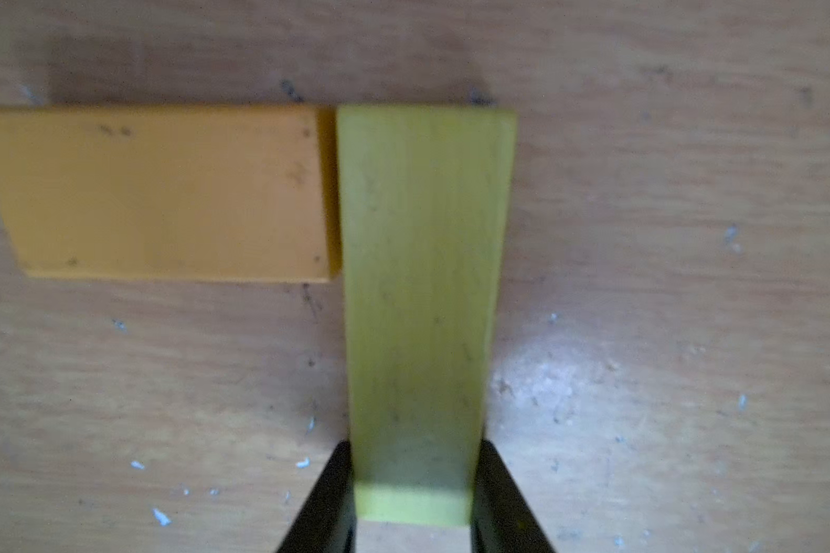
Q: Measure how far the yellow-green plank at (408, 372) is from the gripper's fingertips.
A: 1.5in
